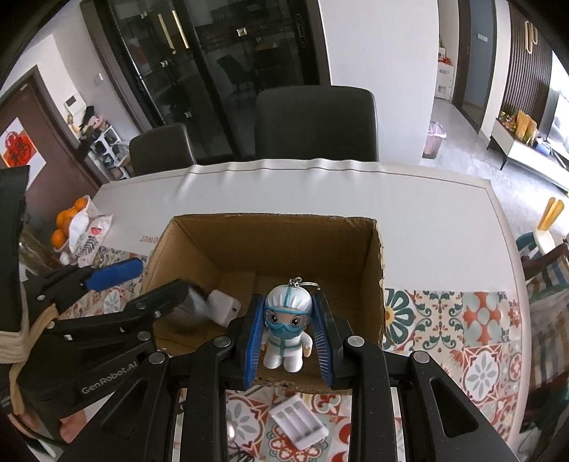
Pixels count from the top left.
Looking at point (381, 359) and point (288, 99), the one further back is point (288, 99).
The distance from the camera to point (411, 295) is 0.29 m.
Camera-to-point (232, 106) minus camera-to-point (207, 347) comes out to 1.21 m.
